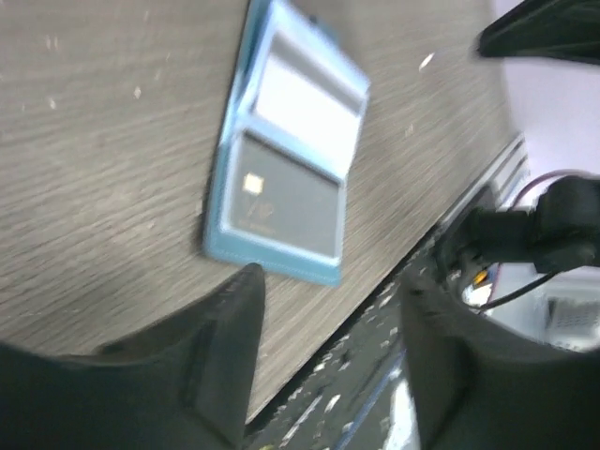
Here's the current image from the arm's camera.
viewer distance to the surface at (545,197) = 38 cm
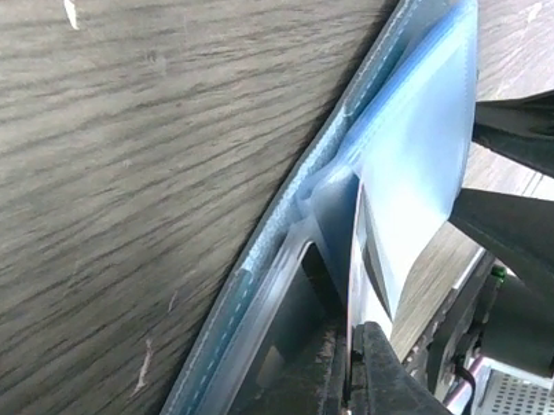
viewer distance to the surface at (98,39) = 8 cm
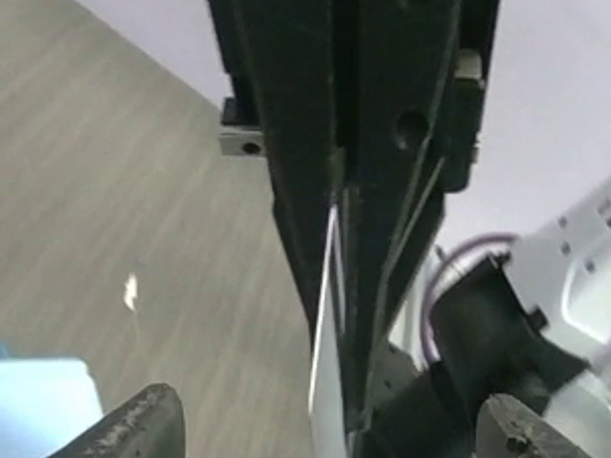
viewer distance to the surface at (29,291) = 47 cm
